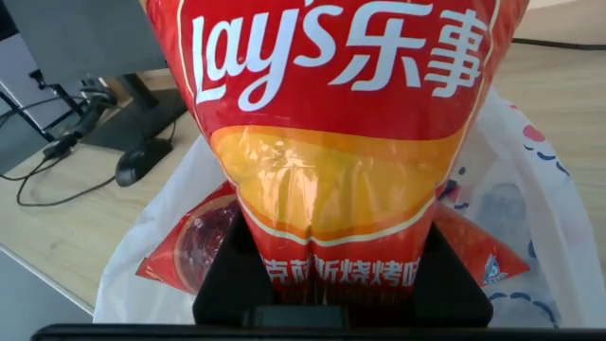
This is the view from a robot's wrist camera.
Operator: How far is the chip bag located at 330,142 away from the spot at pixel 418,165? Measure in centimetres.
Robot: 1.8 centimetres.
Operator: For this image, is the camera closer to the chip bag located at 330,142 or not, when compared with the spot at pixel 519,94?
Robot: Yep.
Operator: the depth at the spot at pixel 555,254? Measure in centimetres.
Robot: 13.7 centimetres.
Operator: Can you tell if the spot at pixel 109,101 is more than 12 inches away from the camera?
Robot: Yep.
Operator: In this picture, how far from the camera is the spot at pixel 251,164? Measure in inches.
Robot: 2.5 inches.
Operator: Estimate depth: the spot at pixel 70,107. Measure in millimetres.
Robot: 905 millimetres.
